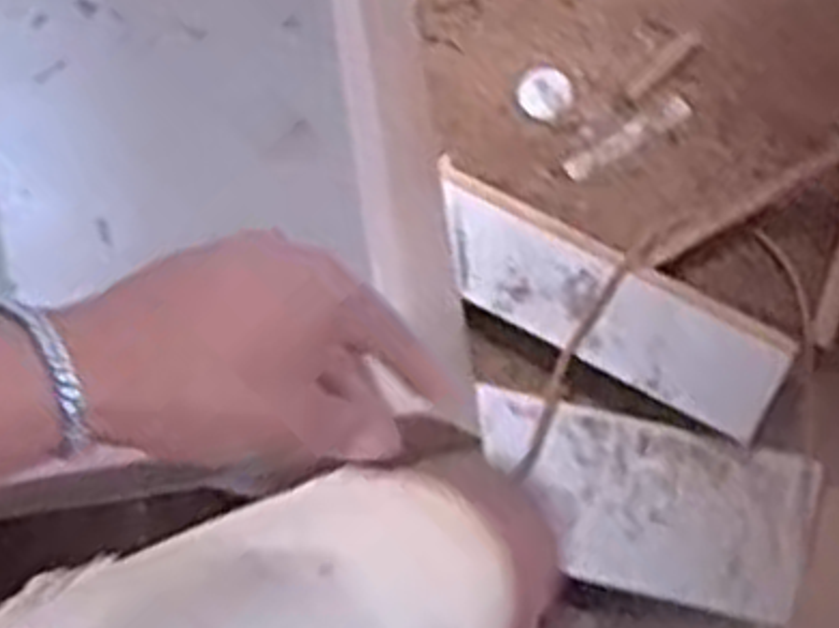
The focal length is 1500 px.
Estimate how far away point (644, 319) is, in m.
1.386
